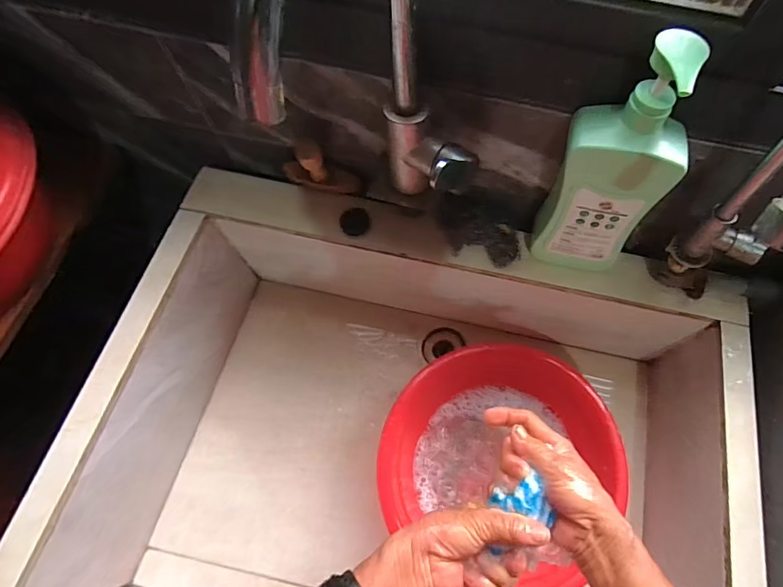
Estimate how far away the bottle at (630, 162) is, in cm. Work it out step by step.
Edges: (672, 28), (584, 269)
Physical size ≈ 25.6 cm
Size in pixels = sqrt((672 - 584)^2 + (269 - 28)^2) = 257 px
Focal length ≈ 440 px
Depth = focal length * physical size / size in pixels = 440 * 25.6 / 257 = 43.8 cm
